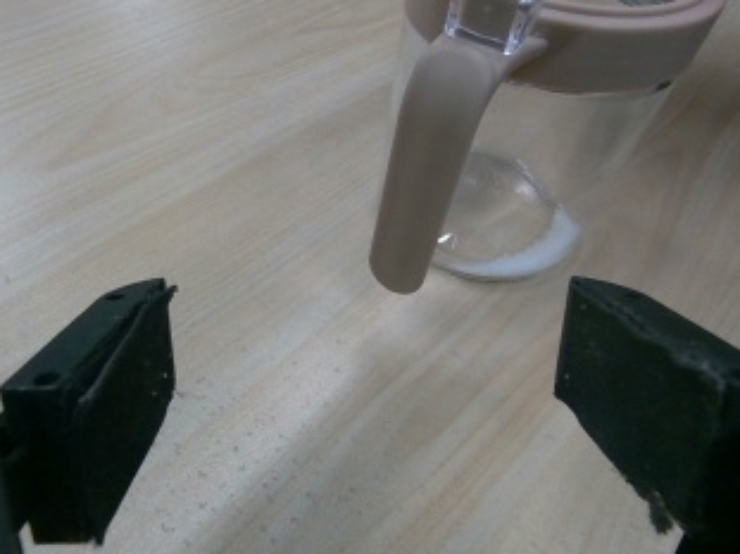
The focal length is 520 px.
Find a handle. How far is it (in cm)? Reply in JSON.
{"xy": [460, 70], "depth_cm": 10.7}
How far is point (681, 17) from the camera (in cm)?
11.5
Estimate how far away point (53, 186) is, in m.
0.204
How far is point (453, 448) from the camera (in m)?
0.144
